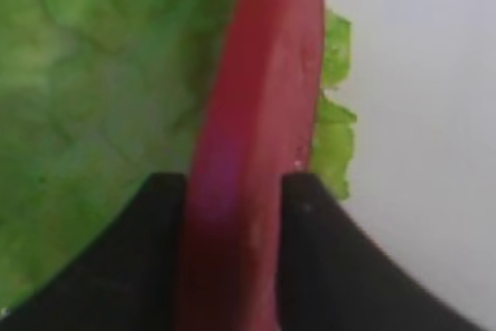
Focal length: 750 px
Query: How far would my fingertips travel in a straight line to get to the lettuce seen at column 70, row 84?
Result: 3 inches
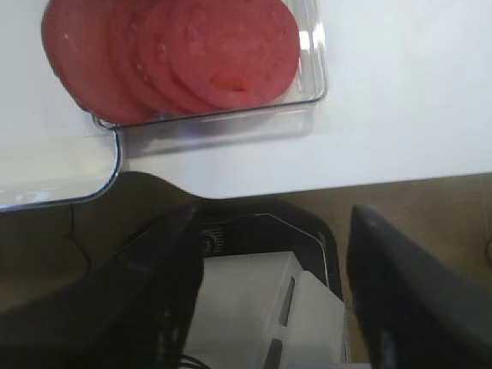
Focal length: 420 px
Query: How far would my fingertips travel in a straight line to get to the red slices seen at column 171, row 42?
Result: 6 inches
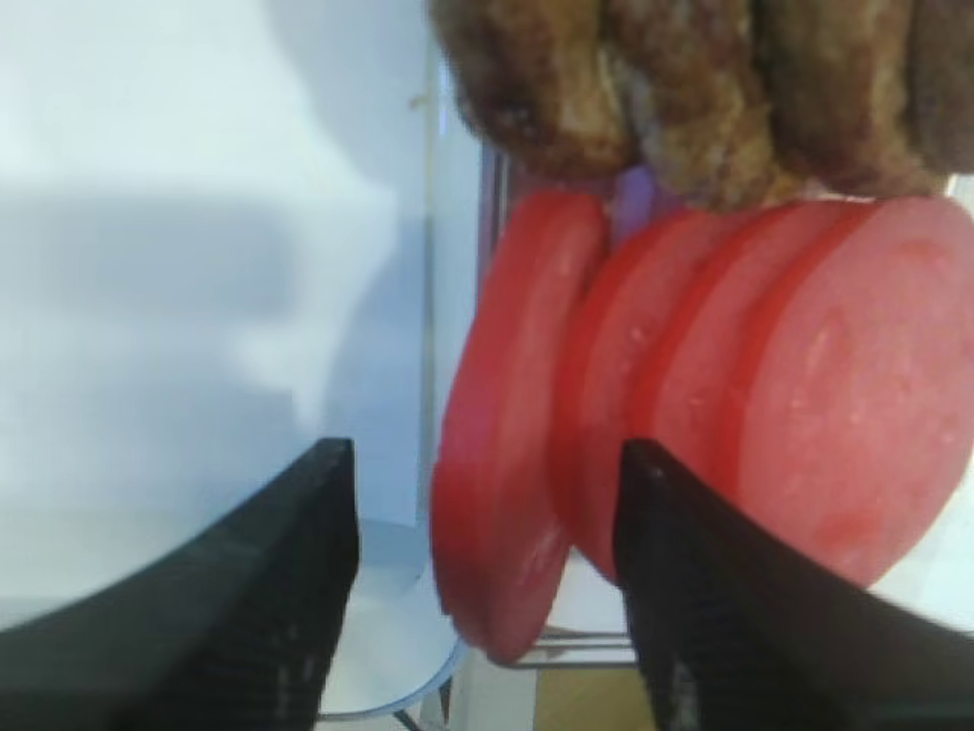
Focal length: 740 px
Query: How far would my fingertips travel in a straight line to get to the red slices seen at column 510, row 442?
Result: 1 inch
